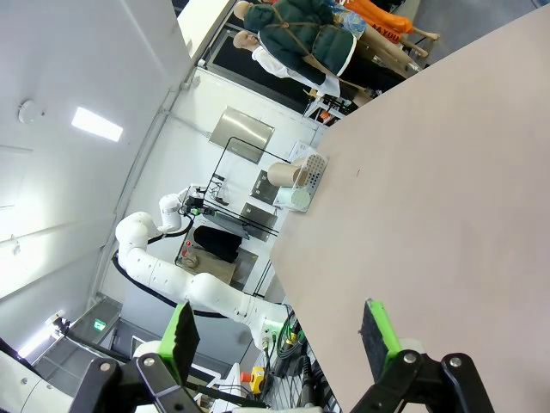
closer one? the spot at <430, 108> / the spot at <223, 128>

I'd say the spot at <430, 108>.

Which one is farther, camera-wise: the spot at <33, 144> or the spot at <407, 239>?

It would be the spot at <33, 144>.

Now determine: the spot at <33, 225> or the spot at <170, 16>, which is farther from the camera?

The spot at <170, 16>, by depth.

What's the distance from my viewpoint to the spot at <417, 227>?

Approximately 0.40m.

